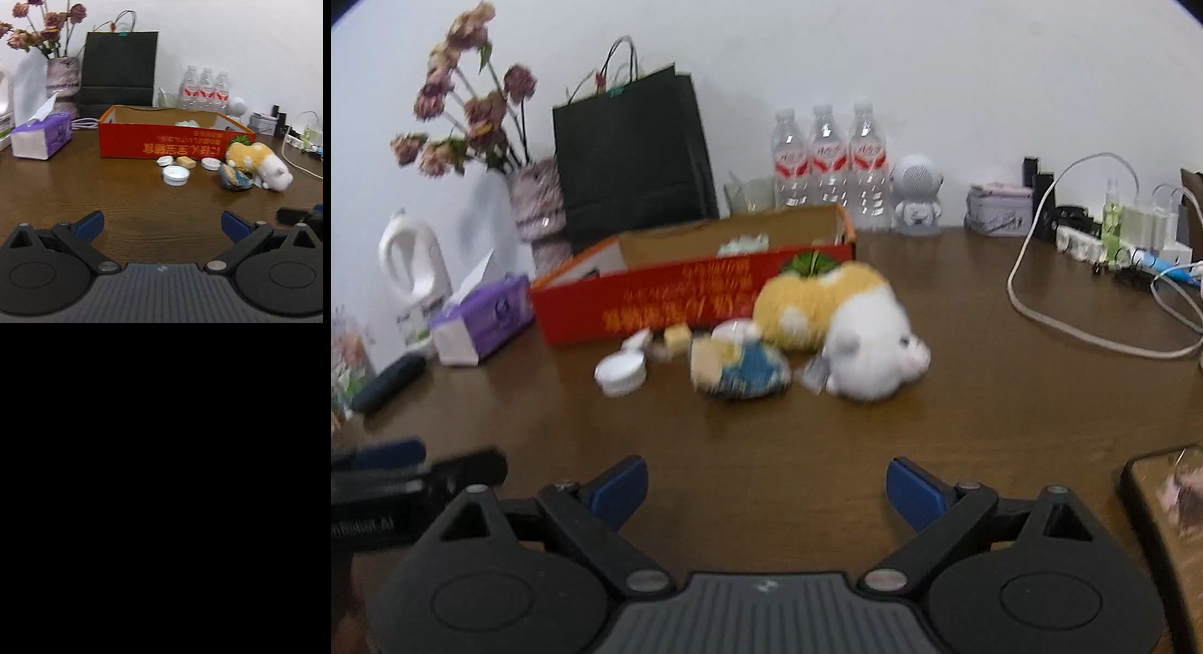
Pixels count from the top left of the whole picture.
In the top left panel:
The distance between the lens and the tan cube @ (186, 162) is 34.8 centimetres.
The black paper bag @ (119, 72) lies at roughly 55.5 centimetres from the camera.
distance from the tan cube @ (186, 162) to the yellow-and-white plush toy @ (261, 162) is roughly 14.5 centimetres
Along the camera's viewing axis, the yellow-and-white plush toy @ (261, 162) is 31.7 centimetres out.
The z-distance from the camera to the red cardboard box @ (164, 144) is 35.5 centimetres.
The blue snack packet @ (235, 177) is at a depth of 27.8 centimetres.
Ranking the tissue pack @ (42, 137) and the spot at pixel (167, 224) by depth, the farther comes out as the tissue pack @ (42, 137).
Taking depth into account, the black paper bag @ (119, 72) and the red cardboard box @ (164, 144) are 36.1 centimetres apart.
